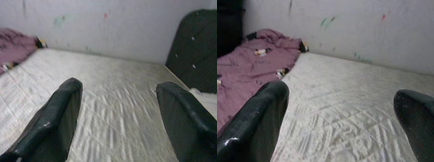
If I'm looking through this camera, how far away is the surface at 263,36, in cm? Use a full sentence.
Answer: The distance between the lens and the surface at 263,36 is 139.2 centimetres.
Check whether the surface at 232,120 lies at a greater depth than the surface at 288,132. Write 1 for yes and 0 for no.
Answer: 0
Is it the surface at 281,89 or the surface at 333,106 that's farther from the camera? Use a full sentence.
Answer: Of the surface at 281,89 and the surface at 333,106, the more remote from the camera is the surface at 333,106.
